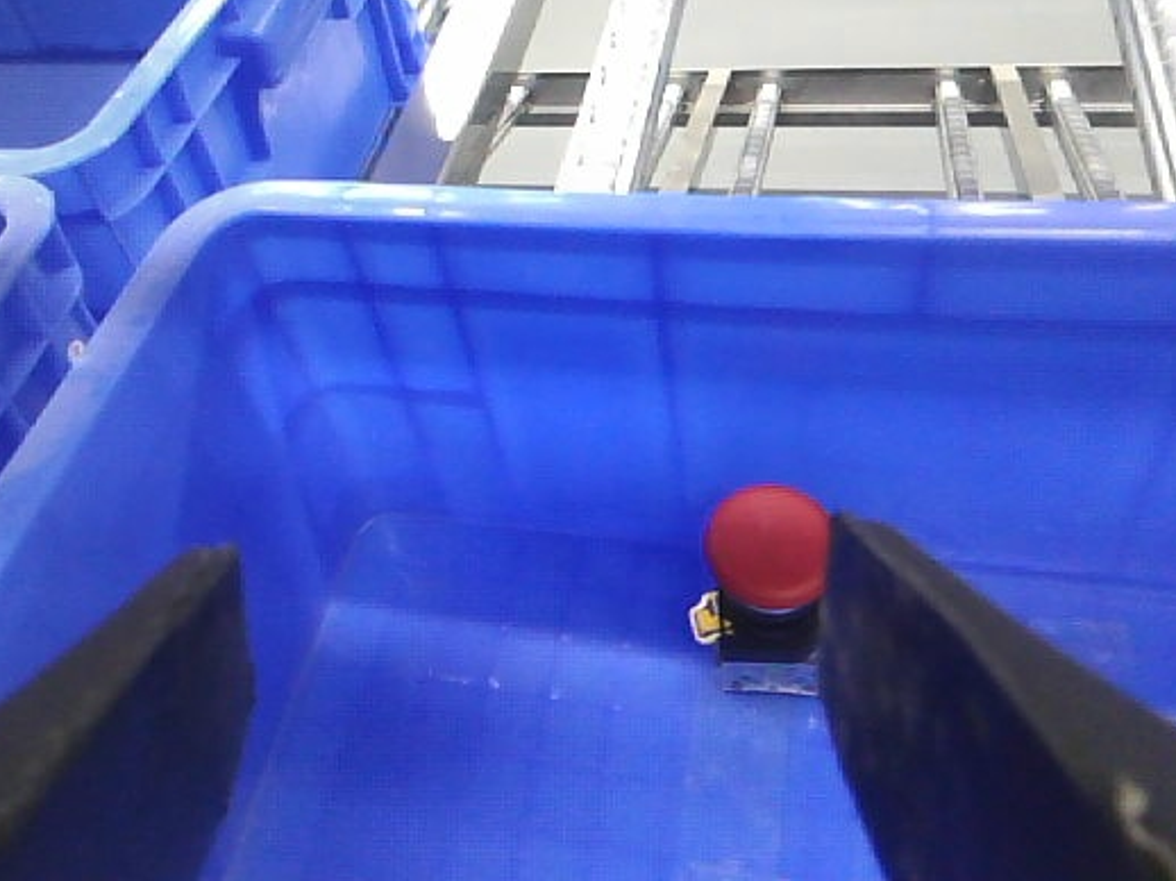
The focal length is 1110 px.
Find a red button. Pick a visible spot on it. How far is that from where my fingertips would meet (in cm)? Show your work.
Where the fingertips would meet: at (533, 614), depth ≈ 11.7 cm
Red button: at (768, 539), depth ≈ 31.2 cm
Ahead = object depth − fingertip depth = 31.2 − 11.7 = 19.5 cm
Right of the fingertips ≈ 6.7 cm
Down from the fingertips ≈ 3.2 cm
Straight-line distance = √(ahead² + right² + down²) = √(19.5² + 6.7² + 3.2²) = 20.9 cm
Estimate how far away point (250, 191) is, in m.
0.327
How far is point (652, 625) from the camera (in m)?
0.378
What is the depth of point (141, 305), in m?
0.301
